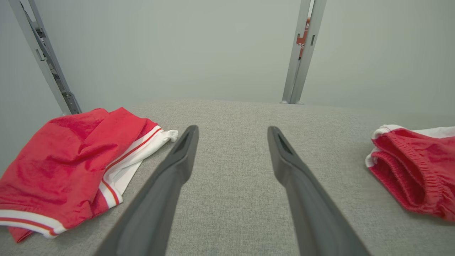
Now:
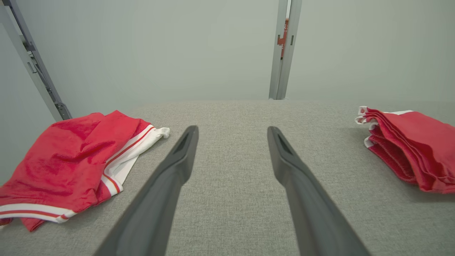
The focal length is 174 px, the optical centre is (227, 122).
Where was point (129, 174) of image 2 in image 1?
[130, 182]
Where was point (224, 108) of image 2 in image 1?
[237, 111]
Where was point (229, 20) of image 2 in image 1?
[247, 15]
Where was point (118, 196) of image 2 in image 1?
[116, 208]
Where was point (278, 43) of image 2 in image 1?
[298, 42]
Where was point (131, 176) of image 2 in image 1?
[132, 184]
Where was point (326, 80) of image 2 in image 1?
[345, 85]
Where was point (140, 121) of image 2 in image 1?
[146, 122]
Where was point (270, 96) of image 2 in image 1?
[283, 99]
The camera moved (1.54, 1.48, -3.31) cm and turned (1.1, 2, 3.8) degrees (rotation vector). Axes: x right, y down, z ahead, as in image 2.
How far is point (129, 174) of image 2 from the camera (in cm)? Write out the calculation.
In image 1: (130, 182)
Lens distortion: small
Corrected for the turn = (130, 182) rotated by (-1.1, -2, -3.8) degrees = (126, 194)
Disparity in y = 194 - 174 = 20 px
Pixels from centre = 194 - 122 = 72 px
Depth = (focal length · move down - pixels from centre · move ahead) / disparity = (174 · 1.48 - 72 · (-3.31)) / 20 = (257.52 - (-238.32)) / 20 = 495.84 / 20 = 24.8 cm
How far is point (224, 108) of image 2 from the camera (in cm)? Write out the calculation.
In image 1: (237, 111)
Lens distortion: small
Corrected for the turn = (237, 111) rotated by (-1.1, -2, -3.8) degrees = (230, 114)
Disparity in x = 230 - 224 = 6 px, too small to triangulate
Depth ≈ 41.7 cm
